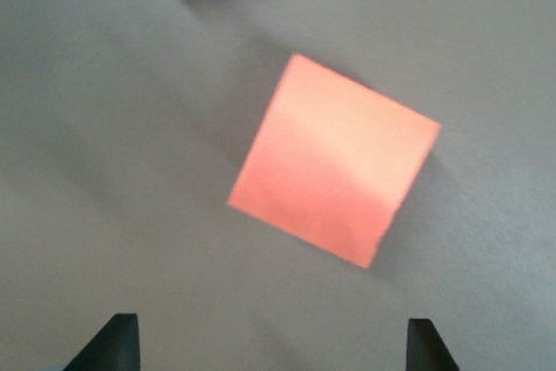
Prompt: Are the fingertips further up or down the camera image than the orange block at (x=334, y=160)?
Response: Down.

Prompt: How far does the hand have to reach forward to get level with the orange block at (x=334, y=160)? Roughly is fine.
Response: Approximately 1 cm.

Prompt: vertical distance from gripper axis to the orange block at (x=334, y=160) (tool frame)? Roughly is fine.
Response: 6 cm up.

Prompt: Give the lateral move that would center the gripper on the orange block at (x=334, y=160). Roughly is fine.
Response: 2 cm to the right.

